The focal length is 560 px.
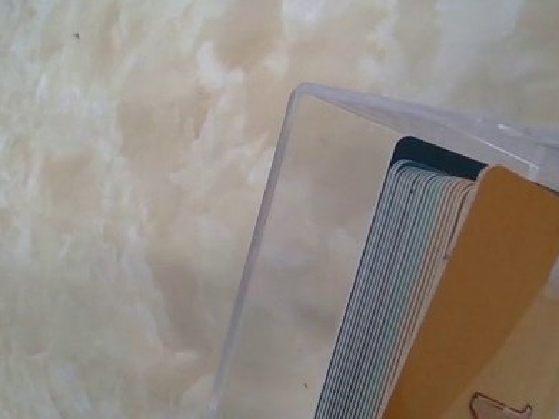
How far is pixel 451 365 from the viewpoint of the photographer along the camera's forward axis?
8.2 centimetres

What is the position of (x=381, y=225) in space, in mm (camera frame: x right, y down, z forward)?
(17, 3, 95)

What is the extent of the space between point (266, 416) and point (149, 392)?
72mm

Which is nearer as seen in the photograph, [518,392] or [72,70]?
[518,392]

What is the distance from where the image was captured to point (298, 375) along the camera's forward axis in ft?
0.629

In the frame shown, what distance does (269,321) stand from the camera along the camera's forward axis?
0.671 feet

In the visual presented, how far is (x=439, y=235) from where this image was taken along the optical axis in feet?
0.273

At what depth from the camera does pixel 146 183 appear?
0.269m

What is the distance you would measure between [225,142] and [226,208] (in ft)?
0.089

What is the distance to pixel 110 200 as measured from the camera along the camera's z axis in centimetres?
28.9

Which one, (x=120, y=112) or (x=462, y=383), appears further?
(x=120, y=112)

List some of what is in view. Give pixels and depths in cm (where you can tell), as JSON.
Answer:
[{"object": "clear box", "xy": [249, 305]}, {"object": "orange card", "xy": [503, 276], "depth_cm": 8.2}]

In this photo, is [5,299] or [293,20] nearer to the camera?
[293,20]

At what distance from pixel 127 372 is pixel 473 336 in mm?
211

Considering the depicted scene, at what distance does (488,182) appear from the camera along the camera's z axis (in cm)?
7.9

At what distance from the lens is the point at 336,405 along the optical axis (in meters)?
0.095

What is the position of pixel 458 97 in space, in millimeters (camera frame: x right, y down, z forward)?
(53, -33, 166)
